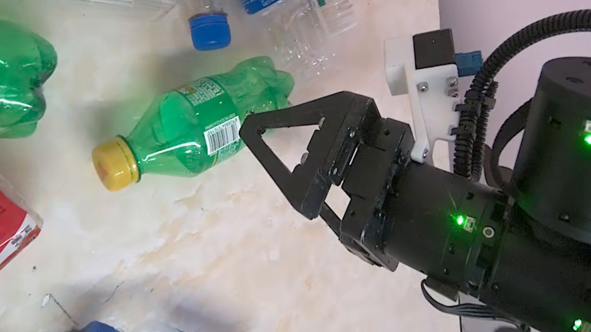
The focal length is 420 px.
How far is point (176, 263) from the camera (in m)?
0.333
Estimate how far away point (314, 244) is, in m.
0.432
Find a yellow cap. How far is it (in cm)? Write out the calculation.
Location: (114, 162)
Edges: (104, 142), (126, 186)
Size in pixels = √((126 − 104)² + (186 − 142)²) = 49 px
Real size ≈ 3.0 cm
Distance from the camera = focal length × real size ÷ size in pixels = 420 × 3.0 ÷ 49 = 25.7 cm
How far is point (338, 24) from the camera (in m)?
0.417
